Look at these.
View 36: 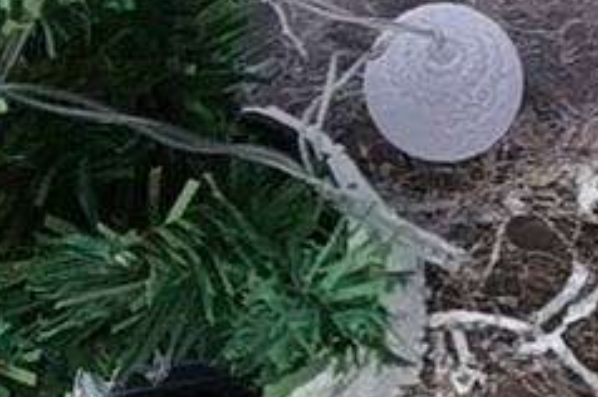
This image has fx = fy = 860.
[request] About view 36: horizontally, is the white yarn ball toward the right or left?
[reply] right
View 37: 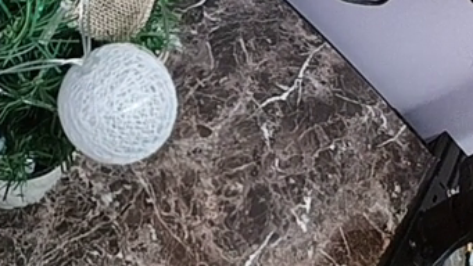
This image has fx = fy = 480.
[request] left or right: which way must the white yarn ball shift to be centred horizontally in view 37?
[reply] right
